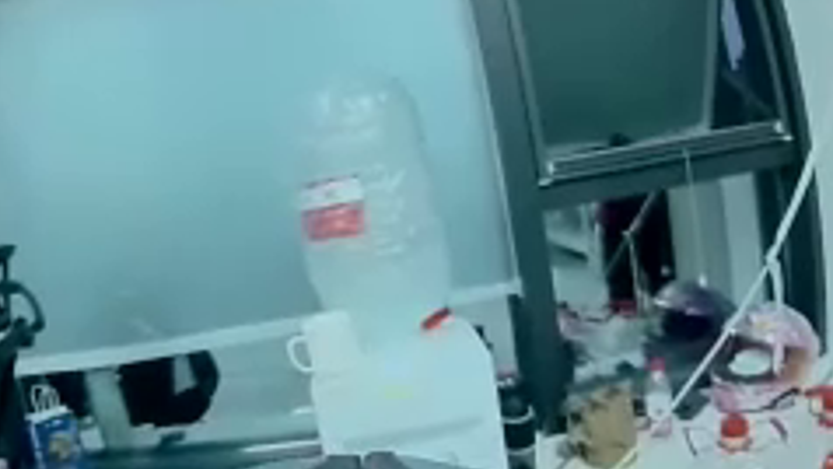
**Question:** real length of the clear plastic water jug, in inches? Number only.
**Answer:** 17.0

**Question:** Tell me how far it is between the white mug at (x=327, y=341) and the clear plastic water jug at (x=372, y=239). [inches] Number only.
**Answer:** 7.1

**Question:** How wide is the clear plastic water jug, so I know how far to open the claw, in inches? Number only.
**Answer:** 8.9

